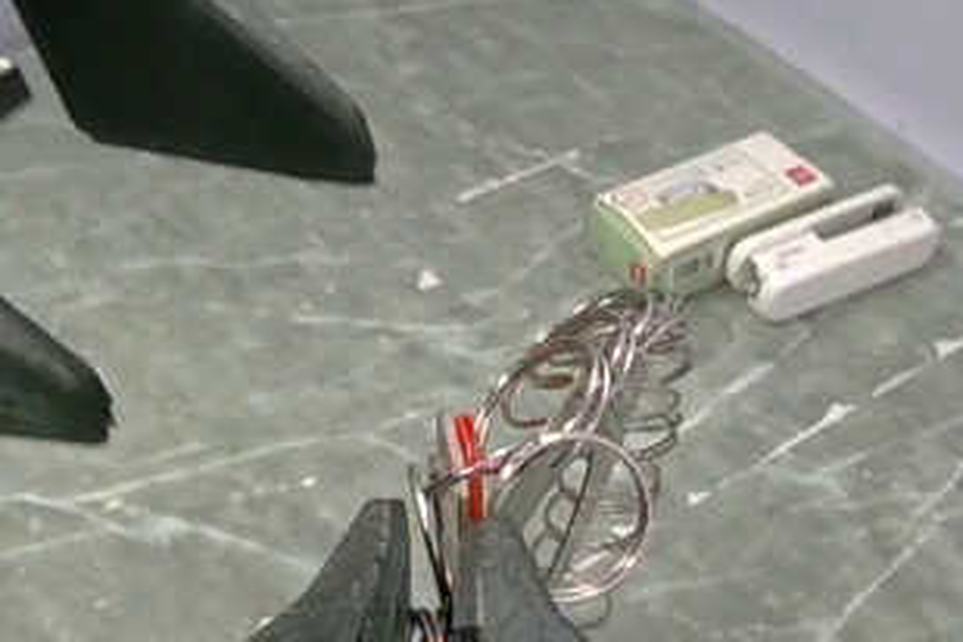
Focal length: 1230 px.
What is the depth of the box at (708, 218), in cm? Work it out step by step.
Physical span ≈ 11.8 cm
Edges: (604, 260), (821, 174)
Span in pixels = √((821 - 604)² + (260 - 174)²) = 233 px
Depth = focal length · physical span / span in pixels = 1230 · 11.8 / 233 = 62.3 cm
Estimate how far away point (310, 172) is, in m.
0.213
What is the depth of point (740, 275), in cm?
59.2
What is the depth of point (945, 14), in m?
0.650
